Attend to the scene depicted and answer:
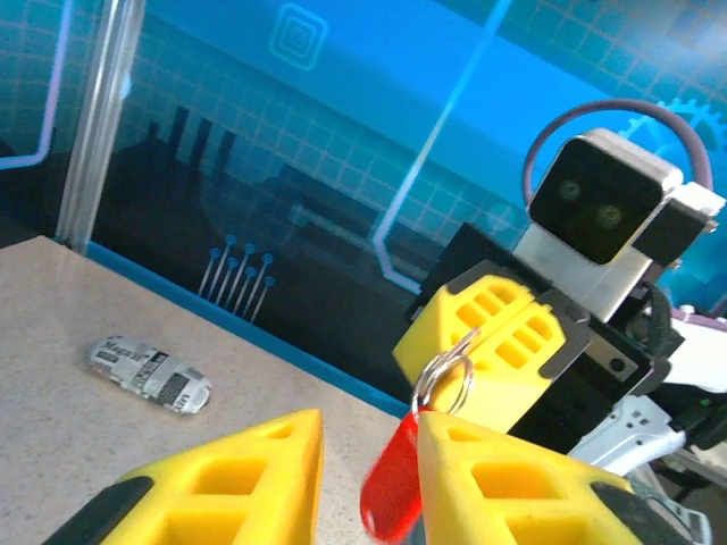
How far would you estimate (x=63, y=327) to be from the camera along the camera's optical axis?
610 mm

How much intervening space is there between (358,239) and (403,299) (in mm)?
130

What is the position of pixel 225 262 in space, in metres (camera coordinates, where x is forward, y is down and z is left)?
(0.794, -0.016, 0.248)

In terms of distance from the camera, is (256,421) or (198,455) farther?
(256,421)

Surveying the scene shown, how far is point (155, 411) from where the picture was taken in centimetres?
56.1

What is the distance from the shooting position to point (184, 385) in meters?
0.572

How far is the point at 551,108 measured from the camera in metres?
0.622

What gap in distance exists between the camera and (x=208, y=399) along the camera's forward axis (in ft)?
1.942

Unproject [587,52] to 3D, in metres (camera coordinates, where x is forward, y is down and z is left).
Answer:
(0.592, -0.296, -0.304)

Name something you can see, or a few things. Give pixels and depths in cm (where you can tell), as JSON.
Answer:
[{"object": "keyring", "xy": [392, 487]}, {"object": "grey patterned cylinder", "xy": [149, 372], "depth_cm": 56.5}]

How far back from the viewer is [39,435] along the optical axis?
0.471 metres

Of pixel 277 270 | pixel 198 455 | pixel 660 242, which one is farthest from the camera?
pixel 277 270

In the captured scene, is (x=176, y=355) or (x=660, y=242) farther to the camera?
(x=176, y=355)

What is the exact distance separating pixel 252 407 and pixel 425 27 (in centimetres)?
59.3

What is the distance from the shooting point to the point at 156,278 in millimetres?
818

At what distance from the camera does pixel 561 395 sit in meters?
0.193

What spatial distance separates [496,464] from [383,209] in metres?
0.656

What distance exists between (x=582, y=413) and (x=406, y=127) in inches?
21.68
